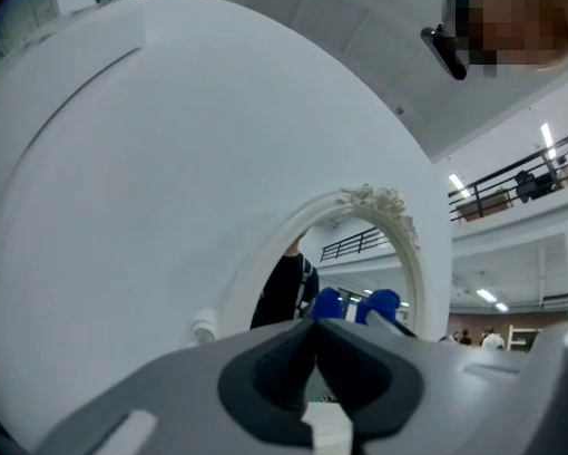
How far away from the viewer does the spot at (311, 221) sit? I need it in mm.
about 330 mm
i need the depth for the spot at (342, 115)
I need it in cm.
about 52.4 cm
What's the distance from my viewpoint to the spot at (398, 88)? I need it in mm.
about 2552 mm
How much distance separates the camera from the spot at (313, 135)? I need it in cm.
about 44.4 cm
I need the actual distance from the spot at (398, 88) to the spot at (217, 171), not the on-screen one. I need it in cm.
about 445.8 cm
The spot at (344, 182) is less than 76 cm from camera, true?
yes
